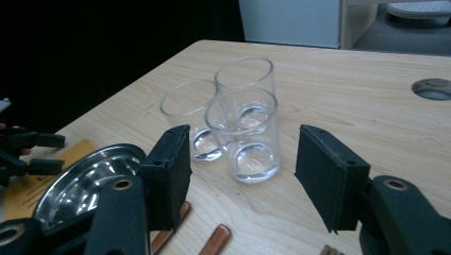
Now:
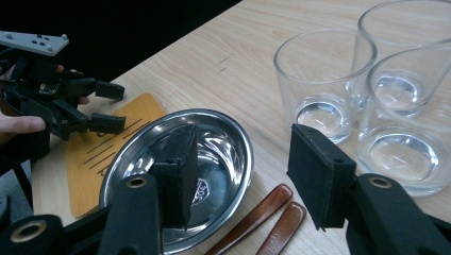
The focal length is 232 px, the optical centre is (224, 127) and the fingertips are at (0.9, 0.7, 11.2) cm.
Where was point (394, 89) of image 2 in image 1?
[255, 115]
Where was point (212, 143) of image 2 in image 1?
[130, 168]
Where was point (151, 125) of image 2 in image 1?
[79, 162]
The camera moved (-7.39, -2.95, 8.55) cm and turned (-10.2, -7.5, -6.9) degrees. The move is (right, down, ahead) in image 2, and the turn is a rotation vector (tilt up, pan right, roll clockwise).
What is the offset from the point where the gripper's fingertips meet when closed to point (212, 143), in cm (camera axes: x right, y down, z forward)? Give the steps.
Match in image 1: (130, 168)
Lens distortion: small
Corrected for the turn = (130, 168) rotated by (10.2, 7.5, 6.9) degrees = (163, 116)
Disparity in x = 163 - 212 = -49 px
Pixels from centre = 163 - 224 = -61 px
Depth = (focal length * move right - pixels from centre * move ahead) / disparity = (232 * (-7.39) - (-61) * 8.55) / (-49) = (-1714.48 - (-521.55)) / (-49) = -1192.93 / (-49) = 24.3 cm
Right of the camera = (x - centre x) * depth / focal length = (212 - 224) * 24.3 / 232 = -1.3 cm
Down from the camera = (y - centre y) * depth / focal length = (143 - 127) * 24.3 / 232 = 1.7 cm
Offset = (right, down, depth) - fingertips = (-1.3, 1.7, 24.3) - (0.9, 0.7, 11.2) = (-2.2, 1.0, 13.1) cm
If I closed now, would that point be between the fingertips? no
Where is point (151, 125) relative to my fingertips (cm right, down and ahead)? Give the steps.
Match in image 1: (79, 162)
Lens distortion: small
Corrected for the turn = (79, 162) rotated by (10.2, 7.5, 6.9) degrees = (118, 105)
Disparity in x = 118 - 151 = -33 px
Pixels from centre = 118 - 224 = -106 px
Depth = (focal length * move right - pixels from centre * move ahead) / disparity = (232 * (-7.39) - (-106) * 8.55) / (-33) = (-1714.48 - (-906.3)) / (-33) = -808.18 / (-33) = 24.5 cm
Right of the camera = (x - centre x) * depth / focal length = (151 - 224) * 24.5 / 232 = -7.7 cm
Down from the camera = (y - centre y) * depth / focal length = (125 - 127) * 24.5 / 232 = -0.2 cm
Offset = (right, down, depth) - fingertips = (-7.7, -0.2, 24.5) - (0.9, 0.7, 11.2) = (-8.6, -0.9, 13.3) cm
If I closed now, would that point be between the fingertips? no
